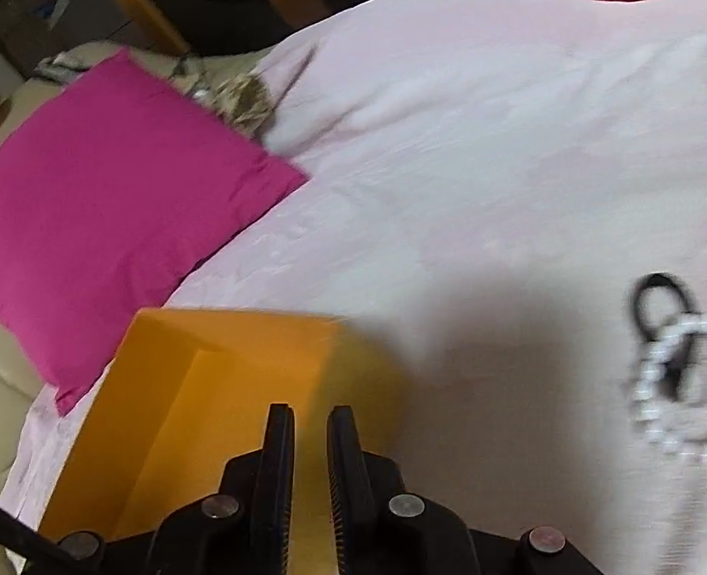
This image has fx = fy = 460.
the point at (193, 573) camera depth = 2 in
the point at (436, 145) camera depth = 15 in
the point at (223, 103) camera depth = 21 in
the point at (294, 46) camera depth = 23 in
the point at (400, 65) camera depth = 19 in
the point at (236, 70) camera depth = 30 in
